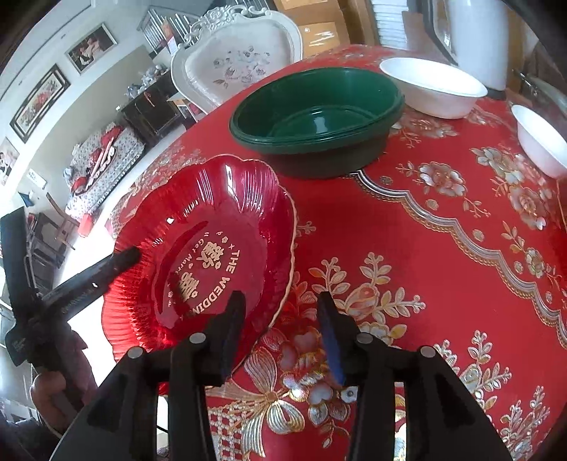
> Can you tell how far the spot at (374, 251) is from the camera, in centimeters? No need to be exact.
15
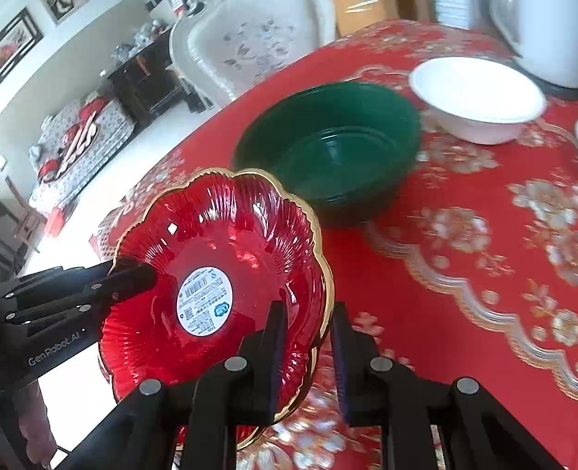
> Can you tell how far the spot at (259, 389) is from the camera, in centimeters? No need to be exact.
7
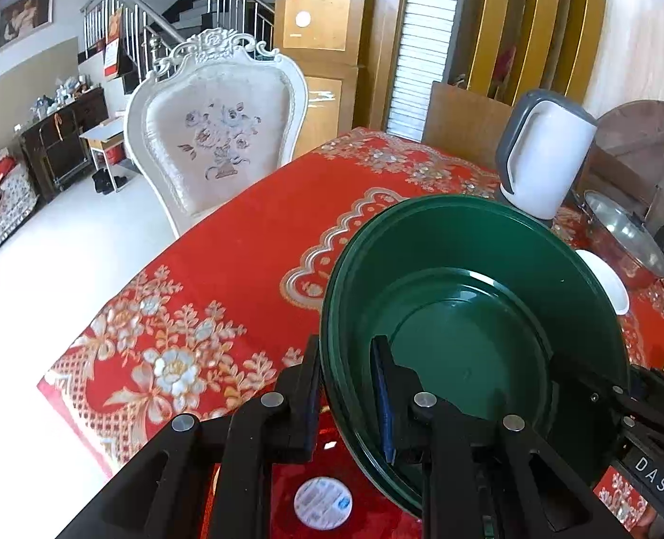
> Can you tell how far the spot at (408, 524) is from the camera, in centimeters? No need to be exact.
16
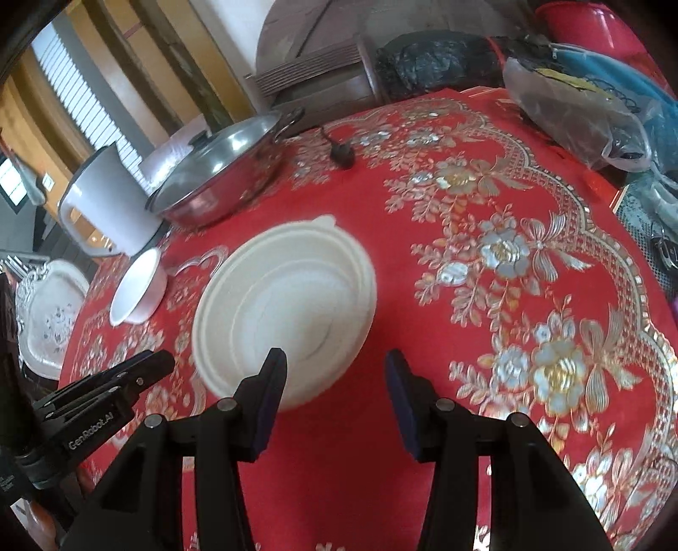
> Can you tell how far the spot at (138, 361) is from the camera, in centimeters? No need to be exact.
14
